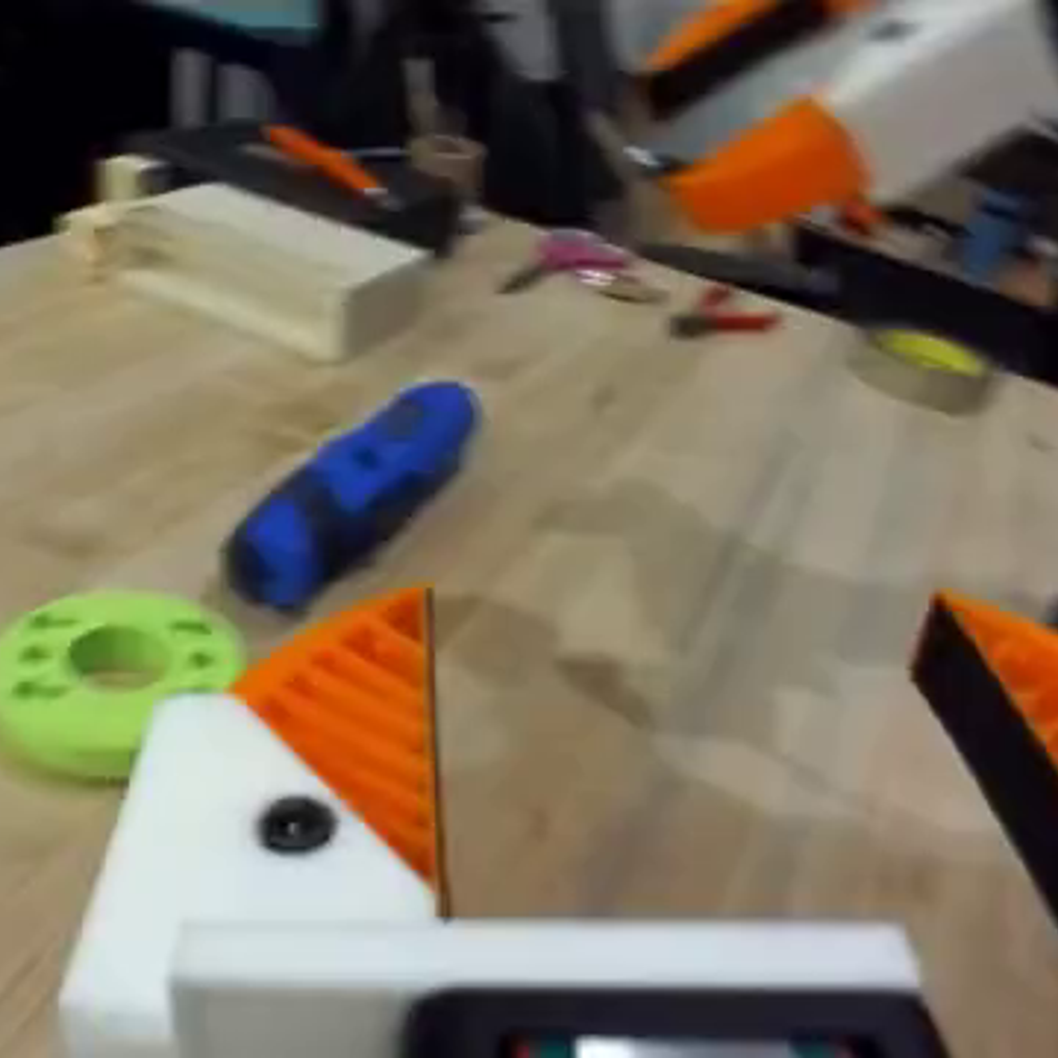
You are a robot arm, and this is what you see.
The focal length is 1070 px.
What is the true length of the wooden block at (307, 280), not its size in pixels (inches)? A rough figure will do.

around 8 inches

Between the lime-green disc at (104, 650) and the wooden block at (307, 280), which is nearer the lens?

the lime-green disc

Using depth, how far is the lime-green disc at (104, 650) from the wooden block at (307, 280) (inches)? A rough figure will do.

around 14 inches

